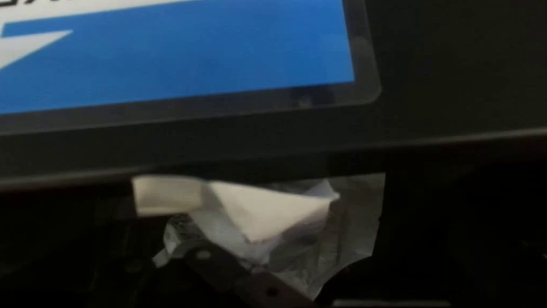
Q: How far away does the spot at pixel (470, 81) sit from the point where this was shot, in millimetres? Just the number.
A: 110
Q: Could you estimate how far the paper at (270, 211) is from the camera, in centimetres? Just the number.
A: 12
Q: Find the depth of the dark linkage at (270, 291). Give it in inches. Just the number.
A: 4
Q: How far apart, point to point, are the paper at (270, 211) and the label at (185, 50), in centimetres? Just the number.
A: 6
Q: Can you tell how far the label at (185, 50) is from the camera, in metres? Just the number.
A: 0.12
